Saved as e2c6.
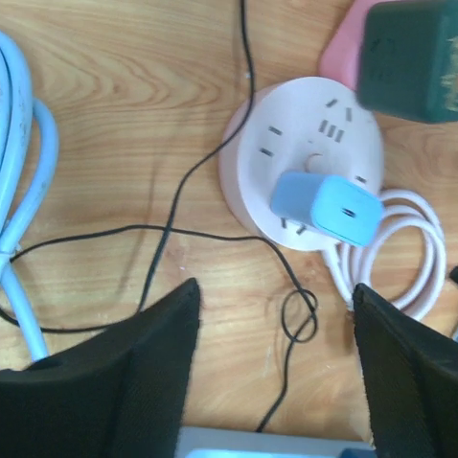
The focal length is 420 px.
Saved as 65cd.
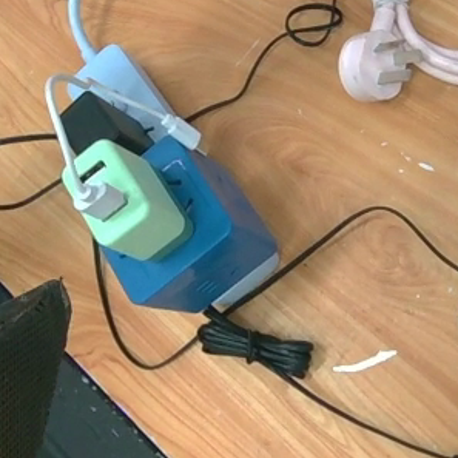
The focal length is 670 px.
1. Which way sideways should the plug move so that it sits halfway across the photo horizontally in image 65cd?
left
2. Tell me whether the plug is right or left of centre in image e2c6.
right
